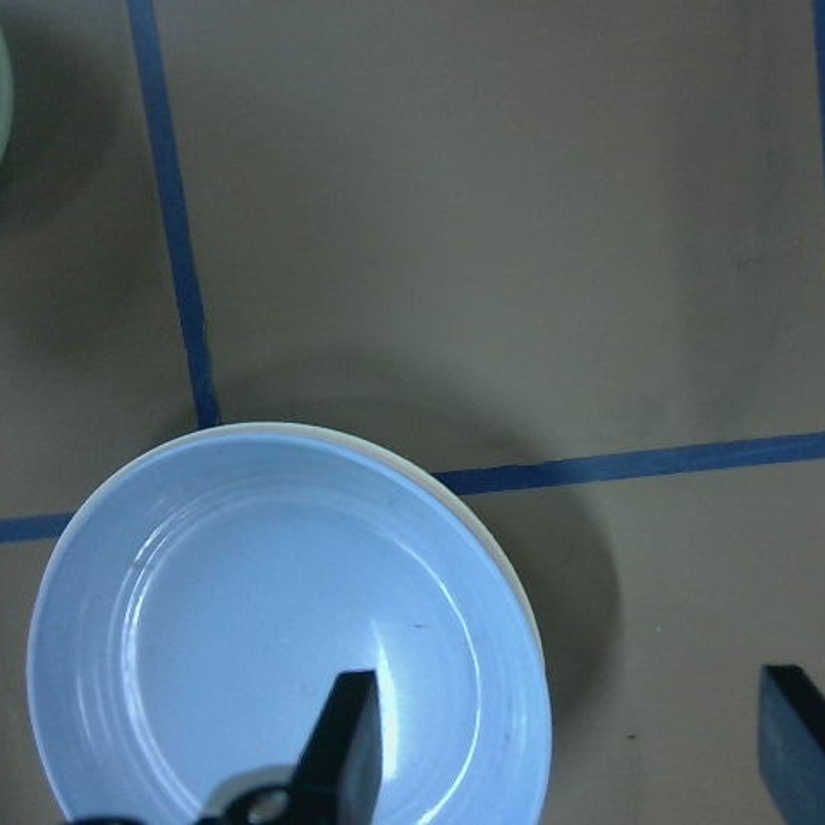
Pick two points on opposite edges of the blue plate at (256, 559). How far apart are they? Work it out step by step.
Real size ≈ 18.7 cm
Edge pixels: (33, 624), (533, 624)
Apparent size = 533 − 33 = 500 px
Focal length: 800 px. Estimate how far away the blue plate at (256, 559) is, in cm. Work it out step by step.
Depth = focal length × real size ÷ apparent size = 800 × 18.7 ÷ 500 = 29.9 cm
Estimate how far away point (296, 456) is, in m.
0.282
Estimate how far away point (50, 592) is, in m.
0.293
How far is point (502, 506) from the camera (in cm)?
30.6
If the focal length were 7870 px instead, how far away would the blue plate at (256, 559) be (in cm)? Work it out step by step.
Depth = focal length × real size ÷ apparent size = 7870 × 18.7 ÷ 500 = 294.3 cm
